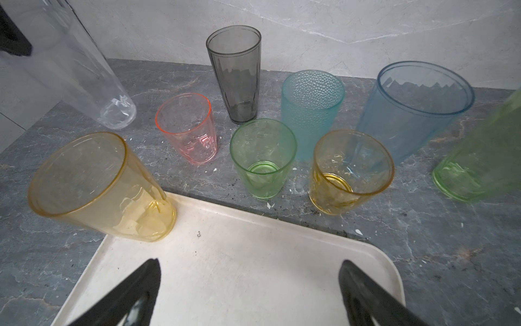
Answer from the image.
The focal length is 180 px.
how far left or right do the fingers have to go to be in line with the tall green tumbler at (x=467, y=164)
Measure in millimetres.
right by 271 millimetres
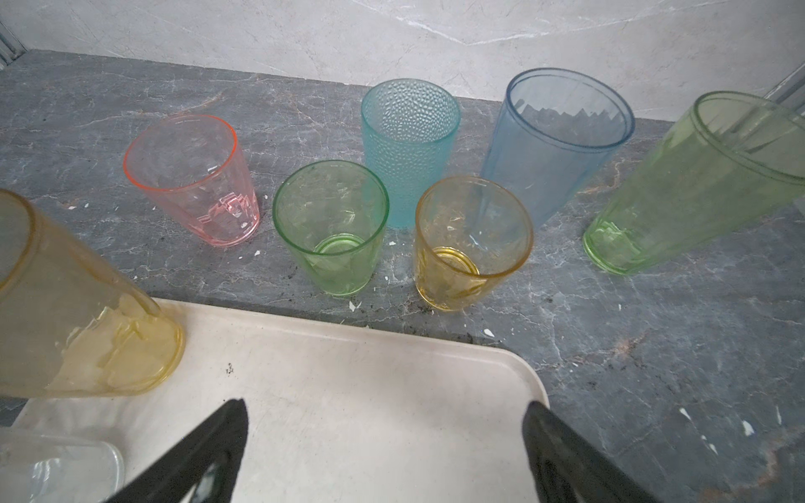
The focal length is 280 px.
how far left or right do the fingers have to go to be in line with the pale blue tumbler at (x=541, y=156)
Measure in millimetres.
right by 98 millimetres
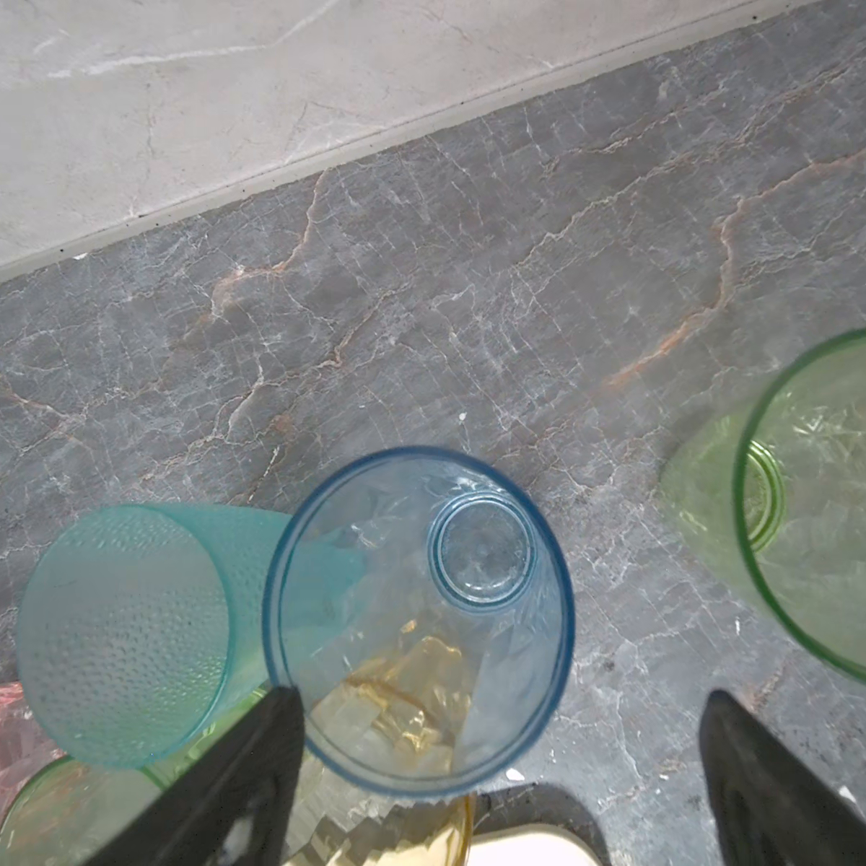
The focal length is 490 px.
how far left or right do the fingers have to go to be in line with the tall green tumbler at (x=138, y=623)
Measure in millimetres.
left by 124 millimetres
